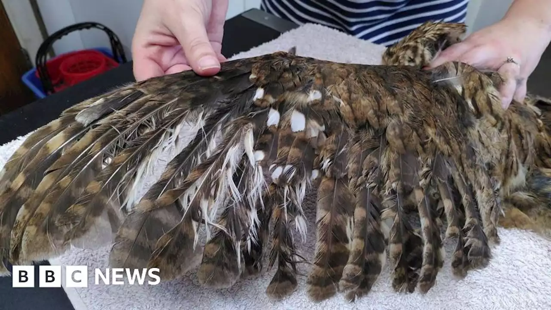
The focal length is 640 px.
Question: For this image, determine the depth of the spot at column 458, row 226. Report lengths in millimeters. Tell me briefly.
Answer: Roughly 1002 millimeters.

Question: Please compare the spot at column 446, row 44 and the blue plastic crate at column 36, row 82 and say which is nearer to the camera. Tell me briefly.
Answer: Should be the spot at column 446, row 44.

Question: Of the red plastic basket at column 78, row 67 and the spot at column 160, row 240, which lies nearer to the camera? Tell me briefly.
Answer: The closer one is the spot at column 160, row 240.

Question: What's the range from the camera to the spot at column 272, row 92? Report lengths in millimeters. Tell me briefly.
Answer: 1003 millimeters or so.

